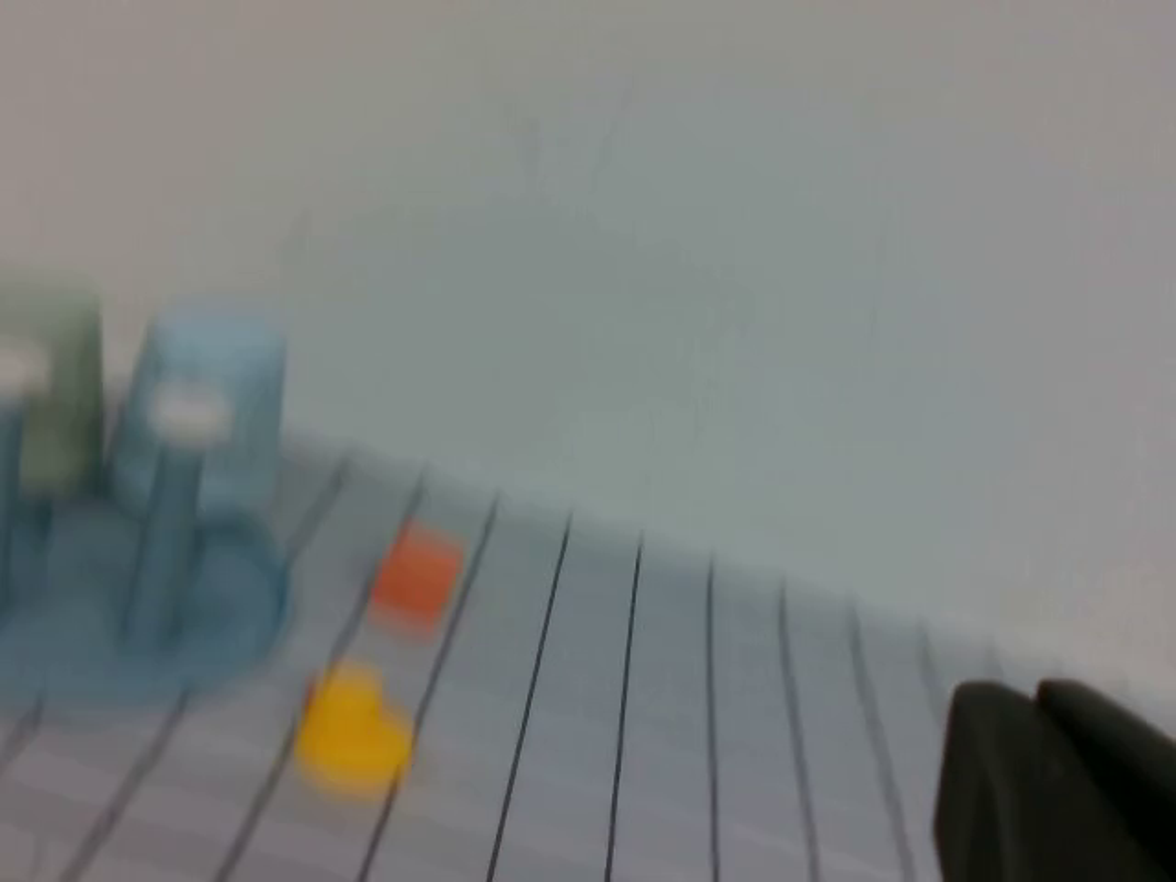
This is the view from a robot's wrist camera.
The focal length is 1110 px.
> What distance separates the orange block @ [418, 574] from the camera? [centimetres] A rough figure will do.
51 centimetres
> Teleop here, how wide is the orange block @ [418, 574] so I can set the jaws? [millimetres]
34 millimetres
